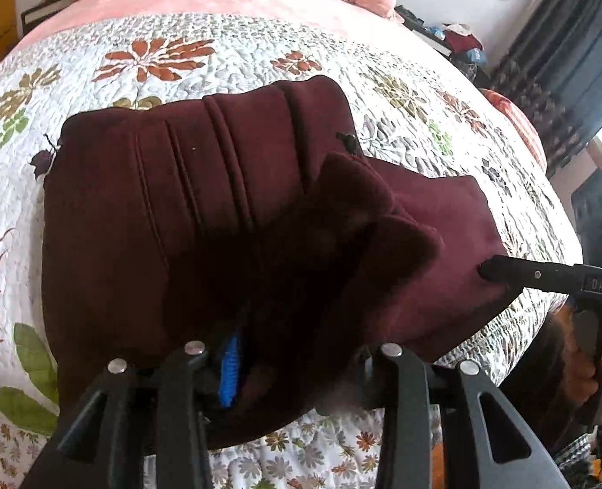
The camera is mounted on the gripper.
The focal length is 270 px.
### At which pixel can you see a floral quilt, and how far away, in millimeters?
(x=155, y=48), 250 mm

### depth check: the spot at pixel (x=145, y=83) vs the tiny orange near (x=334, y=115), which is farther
Can't see any tiny orange.

### Between the maroon pants near (x=190, y=220) and the spot at pixel (x=445, y=425), what's closest to the camera?
spot at pixel (x=445, y=425)

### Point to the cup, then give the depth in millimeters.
Can't see any cup.

